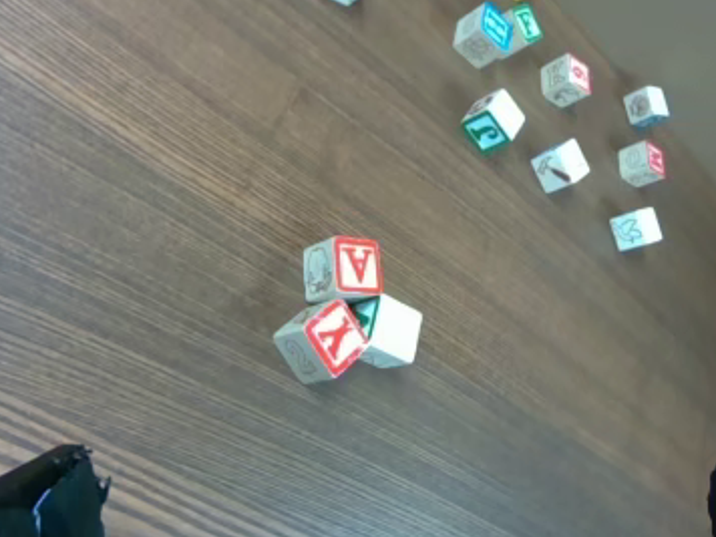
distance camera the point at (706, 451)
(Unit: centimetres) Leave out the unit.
56.4
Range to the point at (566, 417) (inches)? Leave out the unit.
18.1
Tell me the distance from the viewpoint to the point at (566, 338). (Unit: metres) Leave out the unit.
0.479
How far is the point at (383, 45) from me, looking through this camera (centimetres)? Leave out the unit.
43.4
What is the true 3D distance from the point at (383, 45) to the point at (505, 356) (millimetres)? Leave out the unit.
225
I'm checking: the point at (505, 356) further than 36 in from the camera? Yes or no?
no
